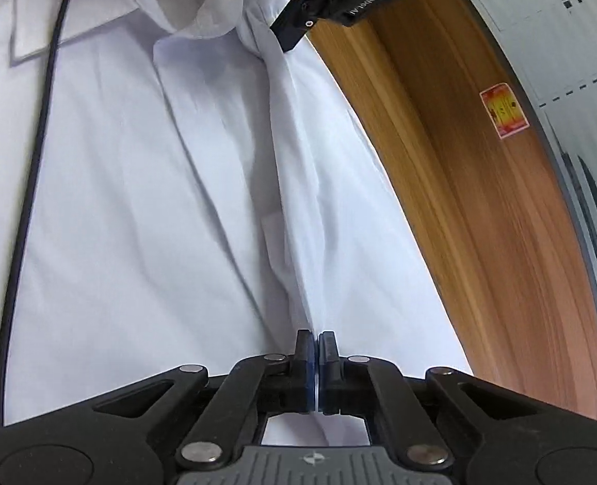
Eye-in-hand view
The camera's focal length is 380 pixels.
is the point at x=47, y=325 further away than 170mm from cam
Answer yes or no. no
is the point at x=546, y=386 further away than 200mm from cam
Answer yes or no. yes
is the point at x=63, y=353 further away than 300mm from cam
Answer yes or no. no
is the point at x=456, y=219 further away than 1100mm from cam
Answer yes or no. no
